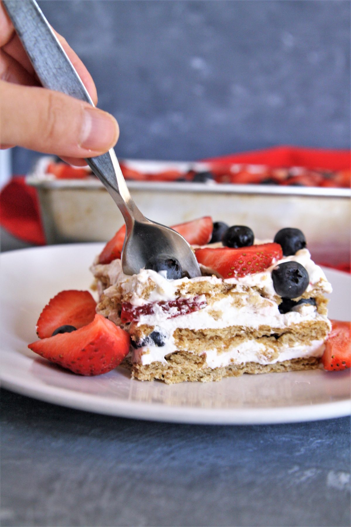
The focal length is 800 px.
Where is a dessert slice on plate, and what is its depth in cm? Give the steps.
Position in the image: (218, 305)
Edge pixels: (98, 309), (325, 303)
Span in the image = √((325 − 98)² + (309 − 303)²) = 227 px
Actual span ≈ 8.1 cm
Distance = focal length × actual span / span in the image = 800 × 8.1 / 227 = 28.5 cm
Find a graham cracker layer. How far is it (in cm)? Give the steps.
Position in the image: (206, 374)
Edge pixels: (125, 366), (318, 366)
Span in the image = 318 − 125 = 193 px
Actual span ≈ 6.7 cm
Distance = focal length × actual span / span in the image = 800 × 6.7 / 193 = 27.8 cm
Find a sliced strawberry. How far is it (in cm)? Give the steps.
Position in the image: (87, 347)
Edge pixels: (32, 350), (129, 343)
Span in the image = √((129 − 32)² + (350 − 343)²) = 97 px
Actual span ≈ 3.2 cm
Distance = focal length × actual span / span in the image = 800 × 3.2 / 97 = 26.4 cm
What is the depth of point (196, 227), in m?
0.32
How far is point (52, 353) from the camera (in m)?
0.26
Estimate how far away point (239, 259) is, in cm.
28.2
